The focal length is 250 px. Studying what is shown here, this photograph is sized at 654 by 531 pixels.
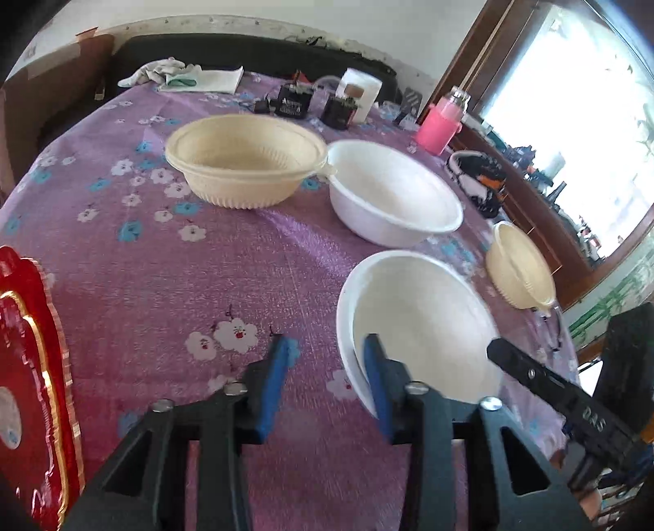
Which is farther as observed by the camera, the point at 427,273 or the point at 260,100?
the point at 260,100

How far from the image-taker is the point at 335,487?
105mm

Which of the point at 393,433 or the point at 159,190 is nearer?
the point at 393,433

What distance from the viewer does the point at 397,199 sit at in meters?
0.279

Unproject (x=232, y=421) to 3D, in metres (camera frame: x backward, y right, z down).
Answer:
(-0.062, -0.028, 0.044)

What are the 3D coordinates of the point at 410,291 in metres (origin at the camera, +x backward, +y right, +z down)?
(-0.174, 0.061, 0.012)

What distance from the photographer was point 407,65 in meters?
1.253

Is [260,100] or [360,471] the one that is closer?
[360,471]

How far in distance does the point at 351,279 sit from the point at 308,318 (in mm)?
43

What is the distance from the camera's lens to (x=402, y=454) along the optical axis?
0.420 ft

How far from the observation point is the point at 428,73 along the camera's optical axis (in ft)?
4.271

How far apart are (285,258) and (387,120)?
1.878 feet

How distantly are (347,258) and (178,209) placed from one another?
0.493 feet

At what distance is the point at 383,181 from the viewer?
0.909 feet

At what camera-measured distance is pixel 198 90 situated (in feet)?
1.137

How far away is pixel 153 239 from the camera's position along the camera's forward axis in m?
0.156

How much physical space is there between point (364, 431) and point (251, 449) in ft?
0.225

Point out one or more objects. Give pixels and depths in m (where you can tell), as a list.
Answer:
- cloth (180,76)
- white container (360,92): 0.364 m
- window (572,123)
- small cream bowl (519,266): 0.327 m
- large cream bowl (245,159): 0.242 m
- dark sofa (245,53)
